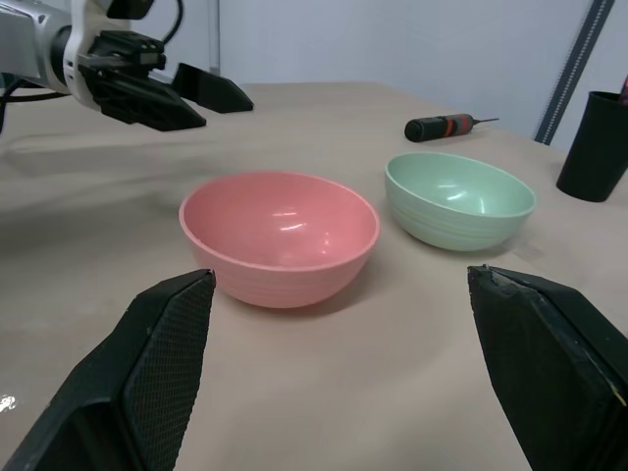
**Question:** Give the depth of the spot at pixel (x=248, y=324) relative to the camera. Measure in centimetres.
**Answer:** 24.3 centimetres

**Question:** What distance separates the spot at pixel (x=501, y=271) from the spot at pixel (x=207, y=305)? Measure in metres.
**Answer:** 0.071 metres

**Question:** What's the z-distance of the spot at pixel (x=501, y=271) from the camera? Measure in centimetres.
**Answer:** 9.1 centimetres

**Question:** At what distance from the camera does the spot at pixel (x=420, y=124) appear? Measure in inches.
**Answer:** 22.1 inches

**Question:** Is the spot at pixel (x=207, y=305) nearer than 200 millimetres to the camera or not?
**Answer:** Yes

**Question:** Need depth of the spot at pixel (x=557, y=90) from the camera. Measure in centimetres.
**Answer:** 81.7 centimetres

